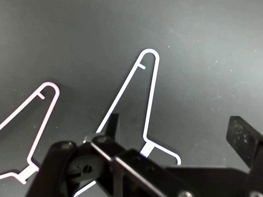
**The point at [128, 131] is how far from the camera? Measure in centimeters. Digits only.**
43.2

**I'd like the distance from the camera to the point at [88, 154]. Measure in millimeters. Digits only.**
112

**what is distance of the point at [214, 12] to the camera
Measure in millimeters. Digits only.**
366

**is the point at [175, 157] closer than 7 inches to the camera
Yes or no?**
no

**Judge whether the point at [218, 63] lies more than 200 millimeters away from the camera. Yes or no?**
yes

